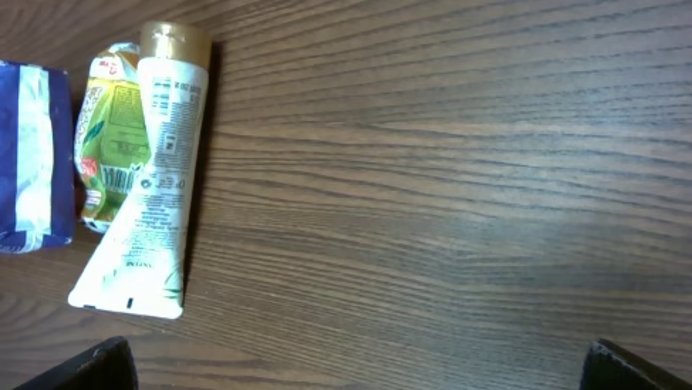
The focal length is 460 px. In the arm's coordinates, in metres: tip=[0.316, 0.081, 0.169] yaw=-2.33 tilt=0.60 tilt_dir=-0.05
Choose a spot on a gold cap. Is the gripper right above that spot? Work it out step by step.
Gold cap: at (178, 41)
Spot straight below the gripper: (486, 262)
Gap right in the picture ≈ -0.198 m
Gap up in the picture ≈ 0.139 m
Picture right, in the arm's axes = (cos(yaw), sin(yaw)) = (cos(-2.33), sin(-2.33)) = (-0.688, -0.725)
Picture up, in the arm's axes = (-sin(yaw), cos(yaw)) = (0.725, -0.688)
Move = gap right × picture right + gap up × picture up = -0.198 × (-0.688, -0.725) + 0.139 × (0.725, -0.688) = (0.237, 0.048) m
Goal = tip + move = (0.316, 0.081) + (0.237, 0.048) = (0.553, 0.129) m
Length of the move = √(0.237² + 0.048²) = 0.242 m
Lined up (within 0.02 m)? 0.242 ≥ 0.02, so no
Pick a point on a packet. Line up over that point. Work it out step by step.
Packet: at (111, 138)
Spot straight below the gripper: (486, 262)
Gap right in the picture ≈ -0.264 m
Gap up in the picture ≈ 0.078 m
Picture right, in the arm's axes = (cos(yaw), sin(yaw)) = (cos(-2.33), sin(-2.33)) = (-0.688, -0.725)
Picture up, in the arm's axes = (-sin(yaw), cos(yaw)) = (0.725, -0.688)
Move = gap right × picture right + gap up × picture up = -0.264 × (-0.688, -0.725) + 0.078 × (0.725, -0.688) = (0.238, 0.138) m
Goal = tip + move = (0.316, 0.081) + (0.238, 0.138) = (0.554, 0.219) m
Length of the move = √(0.238² + 0.138²) = 0.275 m
Lined up before moving (within 0.02 m)? 0.275 ≥ 0.02, so no
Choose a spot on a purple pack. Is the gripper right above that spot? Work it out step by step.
Purple pack: at (16, 191)
Spot straight below the gripper: (486, 262)
Gap right in the picture ≈ -0.304 m
Gap up in the picture ≈ 0.037 m
Picture right, in the arm's axes = (cos(yaw), sin(yaw)) = (cos(-2.33), sin(-2.33)) = (-0.688, -0.725)
Picture up, in the arm's axes = (-sin(yaw), cos(yaw)) = (0.725, -0.688)
Move = gap right × picture right + gap up × picture up = -0.304 × (-0.688, -0.725) + 0.037 × (0.725, -0.688) = (0.236, 0.195) m
Goal = tip + move = (0.316, 0.081) + (0.236, 0.195) = (0.552, 0.276) m
Length of the move = √(0.236² + 0.195²) = 0.306 m
Lined up (within 0.02 m)? 0.306 ≥ 0.02, so no
